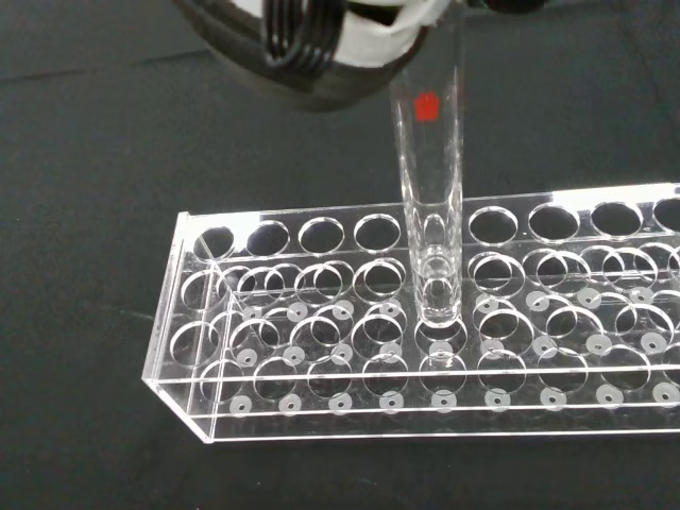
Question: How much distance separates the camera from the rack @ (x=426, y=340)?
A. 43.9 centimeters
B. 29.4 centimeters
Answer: B. 29.4 centimeters

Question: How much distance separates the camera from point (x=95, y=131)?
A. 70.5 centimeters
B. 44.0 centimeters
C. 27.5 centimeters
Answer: B. 44.0 centimeters

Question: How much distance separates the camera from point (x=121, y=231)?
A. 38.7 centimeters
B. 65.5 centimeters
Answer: A. 38.7 centimeters

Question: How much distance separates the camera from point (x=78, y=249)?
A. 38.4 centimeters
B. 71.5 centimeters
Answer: A. 38.4 centimeters

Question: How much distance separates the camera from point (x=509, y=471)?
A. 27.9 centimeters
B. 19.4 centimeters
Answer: A. 27.9 centimeters

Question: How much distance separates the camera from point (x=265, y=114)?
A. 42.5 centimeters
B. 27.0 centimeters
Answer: A. 42.5 centimeters

